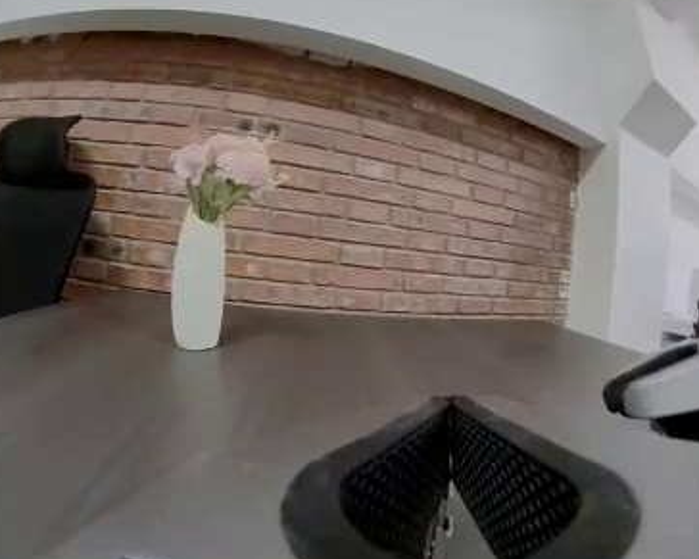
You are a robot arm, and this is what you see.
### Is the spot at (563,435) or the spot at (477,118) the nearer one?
the spot at (563,435)

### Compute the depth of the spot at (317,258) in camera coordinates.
approx. 76 centimetres

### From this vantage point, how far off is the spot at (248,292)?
approx. 75 centimetres

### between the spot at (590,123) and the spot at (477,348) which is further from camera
the spot at (590,123)

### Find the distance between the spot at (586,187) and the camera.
approx. 78 centimetres

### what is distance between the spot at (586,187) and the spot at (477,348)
approx. 82 centimetres

